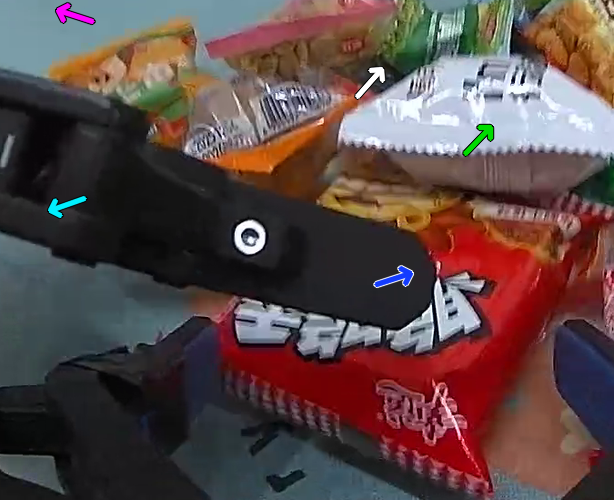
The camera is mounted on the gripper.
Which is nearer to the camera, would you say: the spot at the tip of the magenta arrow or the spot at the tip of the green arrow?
The spot at the tip of the green arrow.
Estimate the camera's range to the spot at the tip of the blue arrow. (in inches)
About 4.3 inches.
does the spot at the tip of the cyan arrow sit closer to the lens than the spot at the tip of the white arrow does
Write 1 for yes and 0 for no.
1
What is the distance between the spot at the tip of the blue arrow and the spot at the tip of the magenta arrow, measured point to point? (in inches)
About 15.8 inches.
